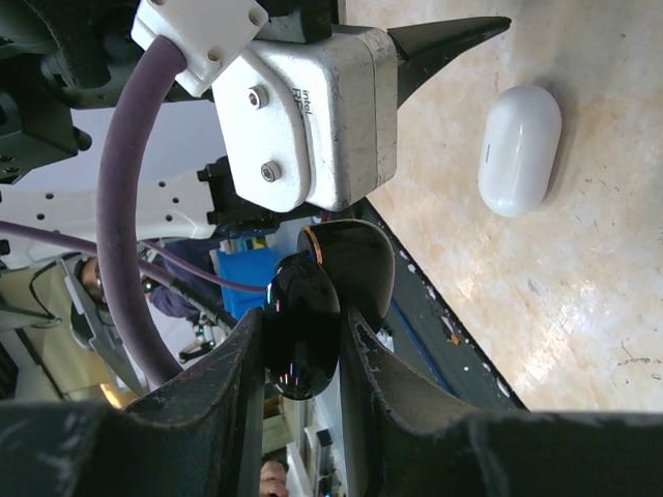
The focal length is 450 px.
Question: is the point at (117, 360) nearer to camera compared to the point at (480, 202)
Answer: no

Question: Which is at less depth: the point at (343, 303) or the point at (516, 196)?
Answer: the point at (343, 303)

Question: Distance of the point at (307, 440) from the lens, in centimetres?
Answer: 93cm

